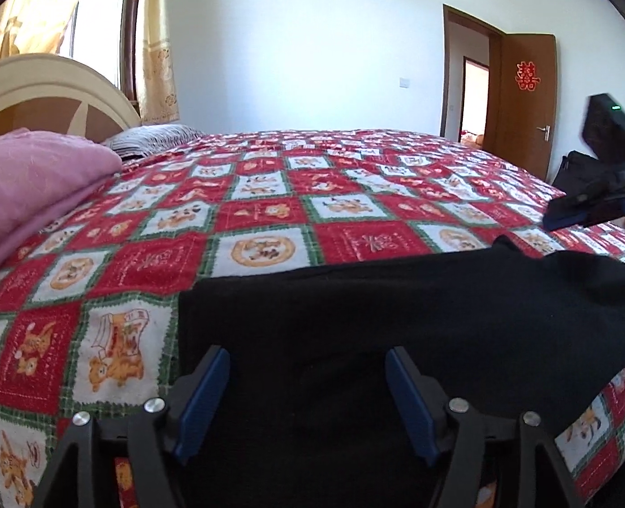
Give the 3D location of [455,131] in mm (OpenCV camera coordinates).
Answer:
(2357, -2074, 3787)

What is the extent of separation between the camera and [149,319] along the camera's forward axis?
5.74 inches

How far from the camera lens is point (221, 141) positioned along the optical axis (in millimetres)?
959

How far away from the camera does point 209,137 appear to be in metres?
1.158

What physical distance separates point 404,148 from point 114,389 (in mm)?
927

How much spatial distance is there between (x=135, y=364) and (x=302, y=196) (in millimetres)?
273

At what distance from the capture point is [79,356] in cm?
11.9

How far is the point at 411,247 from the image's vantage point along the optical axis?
232 millimetres

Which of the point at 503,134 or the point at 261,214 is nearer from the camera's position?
the point at 261,214

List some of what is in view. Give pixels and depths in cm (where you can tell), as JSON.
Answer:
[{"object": "bright window", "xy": [98, 18]}, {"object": "red paper ornament", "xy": [528, 75]}, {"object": "grey striped pillow", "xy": [153, 138], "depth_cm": 91.2}, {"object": "open brown wooden door", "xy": [523, 104]}, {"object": "folded pink blanket", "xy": [14, 188]}]

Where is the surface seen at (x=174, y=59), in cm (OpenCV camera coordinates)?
(-110.1, -162.6, 161.6)

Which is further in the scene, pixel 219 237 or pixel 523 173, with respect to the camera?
pixel 523 173

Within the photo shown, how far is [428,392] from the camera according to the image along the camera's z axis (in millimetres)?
73

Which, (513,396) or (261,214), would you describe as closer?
(513,396)

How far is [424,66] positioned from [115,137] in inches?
98.95

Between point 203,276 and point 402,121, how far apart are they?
2578 millimetres

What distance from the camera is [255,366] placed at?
109 millimetres

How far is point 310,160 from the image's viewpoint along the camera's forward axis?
0.549m
